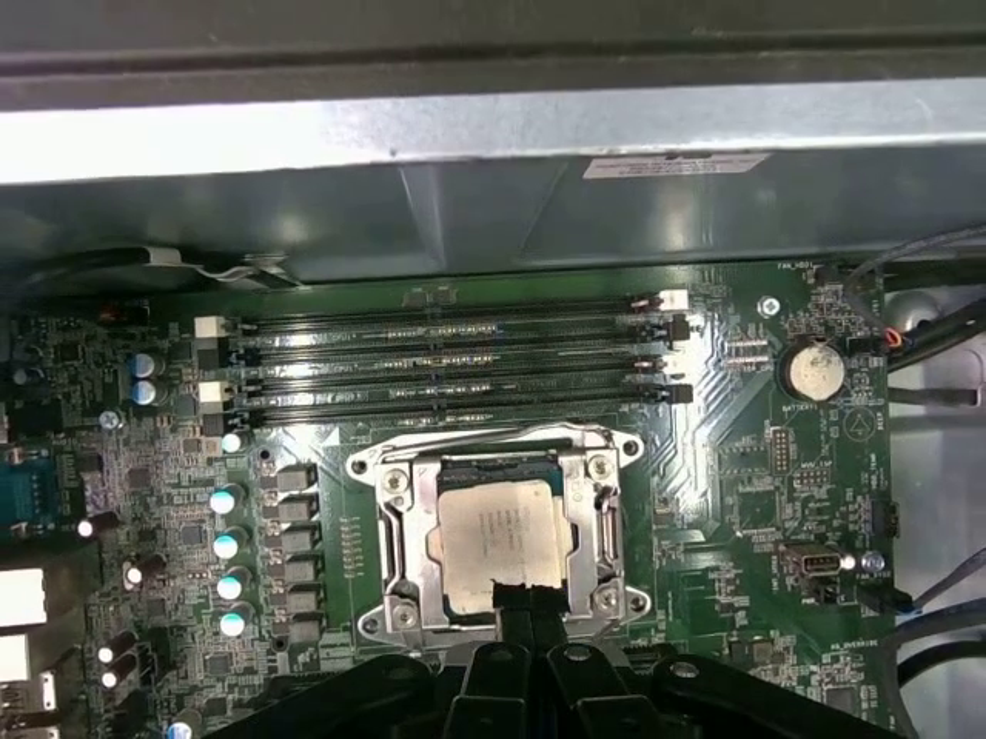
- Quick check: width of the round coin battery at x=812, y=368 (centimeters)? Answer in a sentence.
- The true width of the round coin battery at x=812, y=368 is 2.3 cm.
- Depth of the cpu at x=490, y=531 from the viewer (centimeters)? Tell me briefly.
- The cpu at x=490, y=531 is at a depth of 20.7 cm.
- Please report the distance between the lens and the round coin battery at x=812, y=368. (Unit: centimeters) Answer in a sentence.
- Relative to the camera, the round coin battery at x=812, y=368 sits at a depth of 21.3 cm.
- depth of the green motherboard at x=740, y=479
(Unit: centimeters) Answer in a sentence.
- In camera coordinates, the green motherboard at x=740, y=479 has a depth of 21.9 cm.
